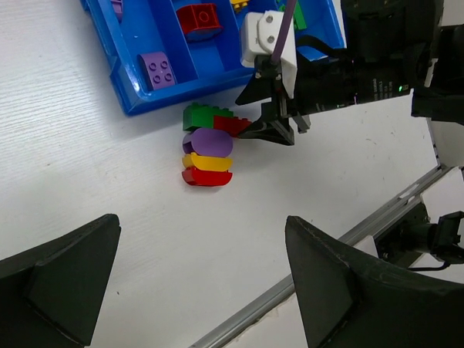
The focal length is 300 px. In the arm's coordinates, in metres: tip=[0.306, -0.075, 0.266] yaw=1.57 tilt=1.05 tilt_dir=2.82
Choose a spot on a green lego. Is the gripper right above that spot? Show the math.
Green lego: pixel (197, 115)
Going straight down, the gripper lands at: (109, 216)
Offset right in the picture ≈ 0.104 m
Offset up in the picture ≈ 0.135 m
Picture right, in the arm's axes = (cos(yaw), sin(yaw)) = (cos(1.57), sin(1.57)) = (0.001, 1.000)
Picture up, in the arm's axes = (-sin(yaw), cos(yaw)) = (-1.000, 0.001)
Move = offset right * picture right + offset up * picture up = 0.104 * (0.001, 1.000) + 0.135 * (-1.000, 0.001) = (-0.135, 0.104) m
Target = tip + move = (0.306, -0.075) + (-0.135, 0.104) = (0.171, 0.029) m
Distance to move = sqrt((-0.135)^2 + 0.104^2) = 0.170 m
Lined up (within 0.02 m)? 0.170 >= 0.02, so no
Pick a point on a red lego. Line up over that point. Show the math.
Red lego: pixel (199, 22)
Going straight down, the gripper lands at: (109, 216)
Offset right in the picture ≈ 0.098 m
Offset up in the picture ≈ 0.255 m
Picture right, in the arm's axes = (cos(yaw), sin(yaw)) = (cos(1.57), sin(1.57)) = (0.001, 1.000)
Picture up, in the arm's axes = (-sin(yaw), cos(yaw)) = (-1.000, 0.001)
Move = offset right * picture right + offset up * picture up = 0.098 * (0.001, 1.000) + 0.255 * (-1.000, 0.001) = (-0.255, 0.098) m
Target = tip + move = (0.306, -0.075) + (-0.255, 0.098) = (0.051, 0.023) m
Distance to move = sqrt((-0.255)^2 + 0.098^2) = 0.273 m
Lined up already (within 0.02 m)? 0.273 >= 0.02, so no
